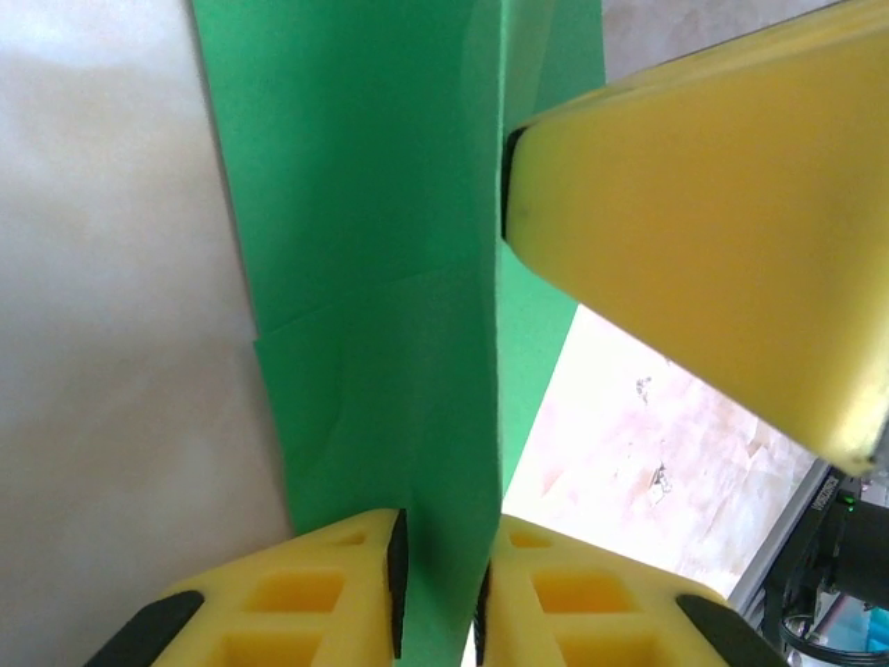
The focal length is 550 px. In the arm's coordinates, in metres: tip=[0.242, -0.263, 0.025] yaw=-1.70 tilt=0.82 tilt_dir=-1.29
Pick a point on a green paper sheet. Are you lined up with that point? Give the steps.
Green paper sheet: at (359, 110)
Spot straight below the gripper: (393, 513)
Error right in the picture ≈ -0.012 m
Error up in the picture ≈ 0.068 m
Picture right, in the arm's axes = (cos(yaw), sin(yaw)) = (cos(-1.70), sin(-1.70)) = (-0.129, -0.992)
Picture up, in the arm's axes = (-sin(yaw), cos(yaw)) = (0.992, -0.129)
Move = error right × picture right + error up × picture up = -0.012 × (-0.129, -0.992) + 0.068 × (0.992, -0.129) = (0.069, 0.003) m
New position = tip + move = (0.242, -0.263) + (0.069, 0.003) = (0.311, -0.260) m
Length of the move = √(0.069² + 0.003²) = 0.069 m
Lined up (within 0.02 m)? 0.069 ≥ 0.02, so no
